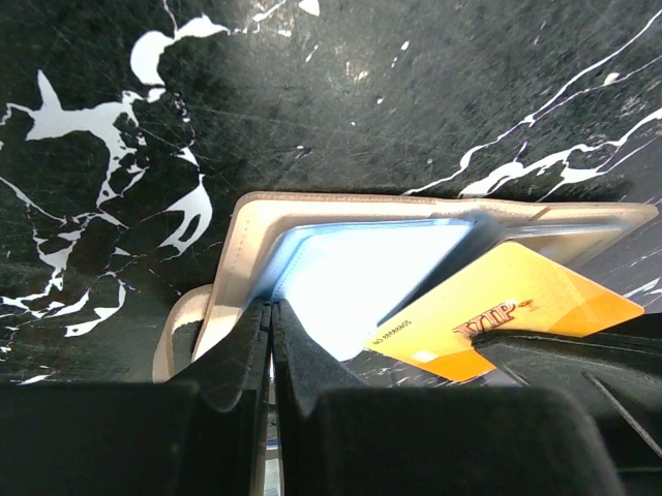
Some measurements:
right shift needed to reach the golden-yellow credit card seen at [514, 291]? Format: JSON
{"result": true}
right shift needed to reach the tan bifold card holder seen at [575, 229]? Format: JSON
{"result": true}
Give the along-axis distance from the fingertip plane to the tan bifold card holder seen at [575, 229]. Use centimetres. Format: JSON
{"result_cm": 2.5}
